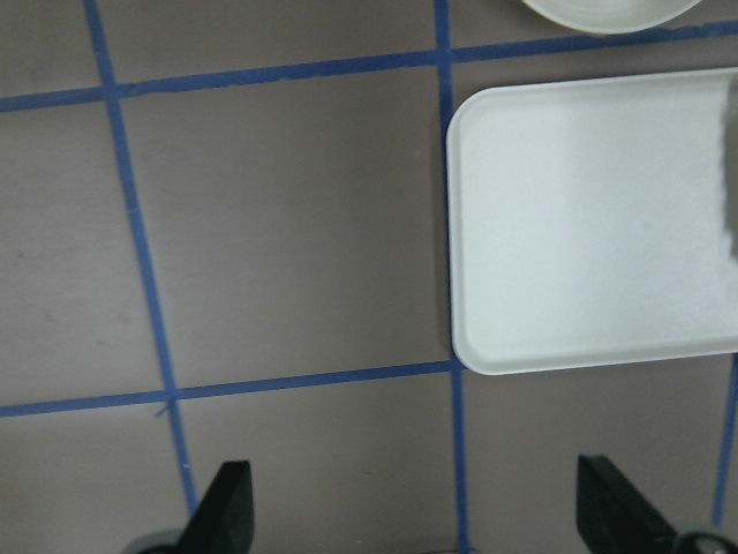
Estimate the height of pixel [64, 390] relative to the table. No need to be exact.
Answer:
It's 0 millimetres up.
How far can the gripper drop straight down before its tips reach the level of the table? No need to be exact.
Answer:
The drop is 272 millimetres.
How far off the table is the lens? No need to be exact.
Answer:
It's 409 millimetres up.
